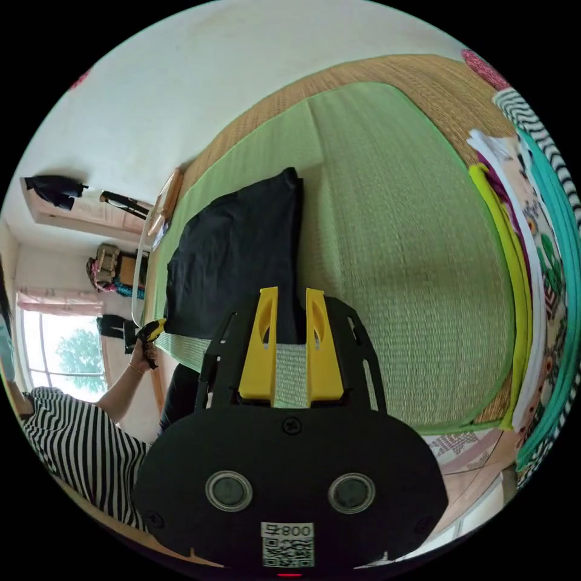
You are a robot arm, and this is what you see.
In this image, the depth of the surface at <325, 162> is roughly 0.351 m.
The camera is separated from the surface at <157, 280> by 1.048 m.
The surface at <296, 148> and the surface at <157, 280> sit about 1.269 m from each other.
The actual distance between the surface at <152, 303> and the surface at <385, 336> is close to 1.519 m.
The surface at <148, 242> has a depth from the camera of 2.280 m.
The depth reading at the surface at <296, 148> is 0.404 m.
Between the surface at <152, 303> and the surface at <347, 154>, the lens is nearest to the surface at <347, 154>.
